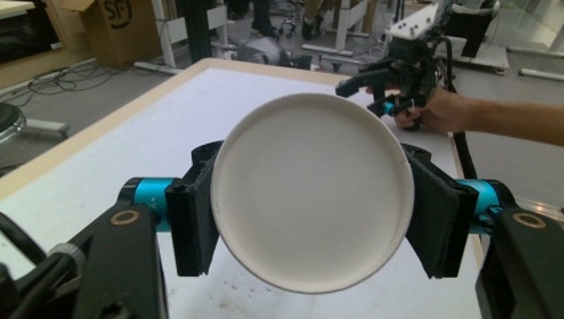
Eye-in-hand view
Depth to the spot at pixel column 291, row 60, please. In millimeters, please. Approximately 2161 mm.
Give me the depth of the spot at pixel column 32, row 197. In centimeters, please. Roughly 32.9 cm from the viewpoint.
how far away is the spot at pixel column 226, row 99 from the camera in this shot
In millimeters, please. About 544 mm from the camera.
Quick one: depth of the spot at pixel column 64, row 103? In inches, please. That's 72.9 in.
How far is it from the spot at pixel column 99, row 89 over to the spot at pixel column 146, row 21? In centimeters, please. Around 76.7 cm.
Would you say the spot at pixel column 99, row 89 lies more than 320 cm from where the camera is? no
